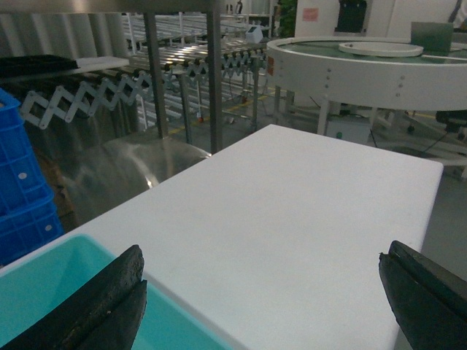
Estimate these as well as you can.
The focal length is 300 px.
[INFO] the blue box located at x=66, y=273 left or right of hand: left
[INFO] remaining stroke from the jaw tips to the blue box located at x=66, y=273: 16.2 cm
[INFO] up-down alignment to the blue box located at x=66, y=273, tool frame: down by 19.0 cm
